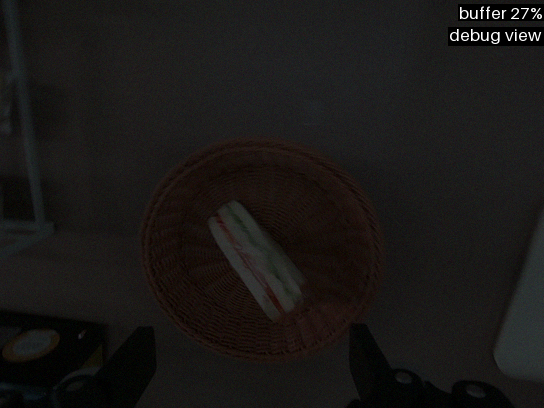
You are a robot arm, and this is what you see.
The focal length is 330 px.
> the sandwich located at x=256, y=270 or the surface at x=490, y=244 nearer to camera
the sandwich located at x=256, y=270
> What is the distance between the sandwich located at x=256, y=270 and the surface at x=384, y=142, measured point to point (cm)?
22.1 centimetres
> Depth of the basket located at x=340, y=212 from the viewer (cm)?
41.7 centimetres
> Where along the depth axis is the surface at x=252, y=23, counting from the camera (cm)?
38.0 centimetres
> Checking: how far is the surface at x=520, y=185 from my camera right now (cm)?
40.8 centimetres
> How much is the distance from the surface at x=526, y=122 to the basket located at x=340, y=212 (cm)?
24.2 centimetres
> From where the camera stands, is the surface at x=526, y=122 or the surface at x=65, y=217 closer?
the surface at x=526, y=122
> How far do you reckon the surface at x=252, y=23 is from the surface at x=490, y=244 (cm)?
40.7 centimetres
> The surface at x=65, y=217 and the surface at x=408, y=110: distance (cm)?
47.8 centimetres
